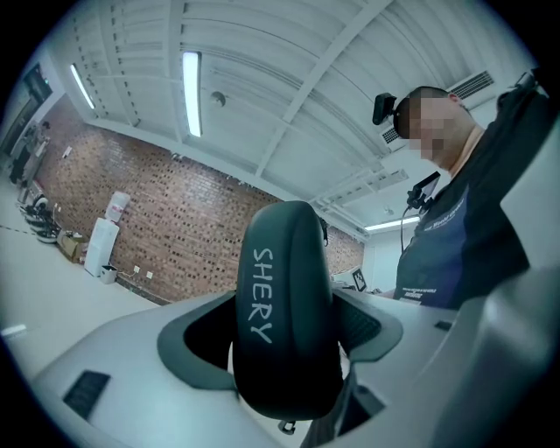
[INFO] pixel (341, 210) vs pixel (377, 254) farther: pixel (377, 254)
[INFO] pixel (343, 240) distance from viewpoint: 3.18m
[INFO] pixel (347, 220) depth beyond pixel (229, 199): 1.02m
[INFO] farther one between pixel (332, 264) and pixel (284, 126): pixel (332, 264)
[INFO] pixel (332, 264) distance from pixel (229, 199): 2.60m
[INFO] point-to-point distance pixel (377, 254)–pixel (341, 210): 1.79m
